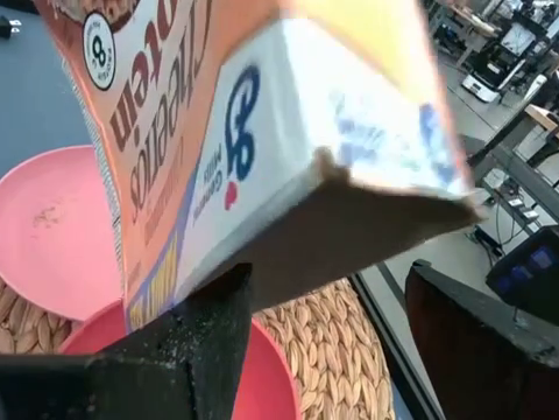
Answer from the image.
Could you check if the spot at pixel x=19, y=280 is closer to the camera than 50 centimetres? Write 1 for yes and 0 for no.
1
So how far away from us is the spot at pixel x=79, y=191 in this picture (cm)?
Around 35 centimetres.
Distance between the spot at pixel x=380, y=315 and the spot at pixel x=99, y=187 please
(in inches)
Somewhere around 13 inches.
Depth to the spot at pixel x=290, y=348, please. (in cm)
About 34 centimetres from the camera.
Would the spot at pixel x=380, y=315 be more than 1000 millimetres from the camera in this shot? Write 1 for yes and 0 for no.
0
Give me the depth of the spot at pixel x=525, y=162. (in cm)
Depth: 231 centimetres.
